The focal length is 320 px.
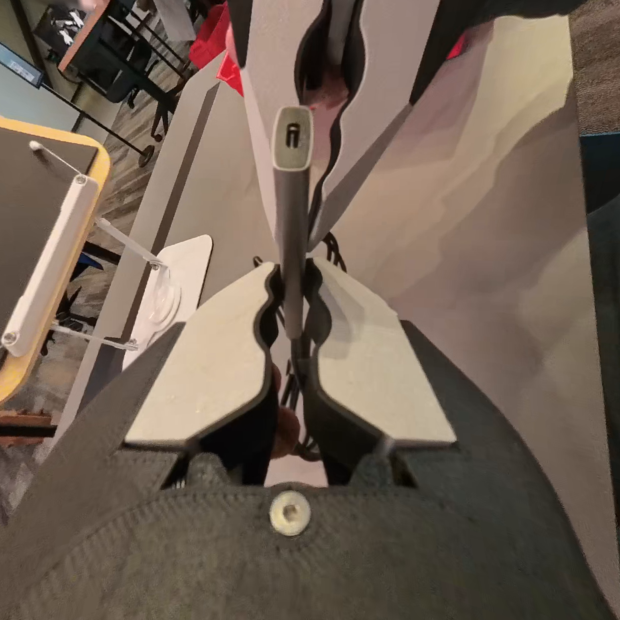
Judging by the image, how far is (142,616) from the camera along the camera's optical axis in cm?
4.1

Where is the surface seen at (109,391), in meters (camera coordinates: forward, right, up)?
(0.072, -0.045, -0.018)

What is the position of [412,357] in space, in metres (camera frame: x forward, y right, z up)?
(0.083, 0.026, -0.012)

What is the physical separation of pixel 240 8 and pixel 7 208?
0.404 metres

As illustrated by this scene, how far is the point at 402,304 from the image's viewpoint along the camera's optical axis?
273 millimetres

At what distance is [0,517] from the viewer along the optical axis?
2.306 m

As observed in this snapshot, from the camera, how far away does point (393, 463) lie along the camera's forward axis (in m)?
0.064

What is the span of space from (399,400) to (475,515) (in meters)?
0.023

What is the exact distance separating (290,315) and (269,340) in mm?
31

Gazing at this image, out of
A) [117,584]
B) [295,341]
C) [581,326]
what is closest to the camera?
[117,584]

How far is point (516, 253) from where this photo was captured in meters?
0.234

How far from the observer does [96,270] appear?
278.4cm

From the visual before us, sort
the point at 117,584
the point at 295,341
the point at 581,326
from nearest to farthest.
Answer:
the point at 117,584 < the point at 295,341 < the point at 581,326

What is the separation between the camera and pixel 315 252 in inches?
13.66

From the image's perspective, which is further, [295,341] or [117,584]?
[295,341]

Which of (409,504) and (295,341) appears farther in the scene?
(295,341)

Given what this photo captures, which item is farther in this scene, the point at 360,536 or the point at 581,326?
the point at 581,326

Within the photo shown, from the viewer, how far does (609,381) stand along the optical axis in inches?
9.10

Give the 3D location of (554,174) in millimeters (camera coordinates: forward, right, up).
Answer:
(234, 175, 99)

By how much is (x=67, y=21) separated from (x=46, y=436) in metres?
2.513

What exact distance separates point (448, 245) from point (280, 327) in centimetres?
18.0

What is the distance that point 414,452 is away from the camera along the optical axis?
64 mm

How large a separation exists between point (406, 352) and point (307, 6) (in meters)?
0.119
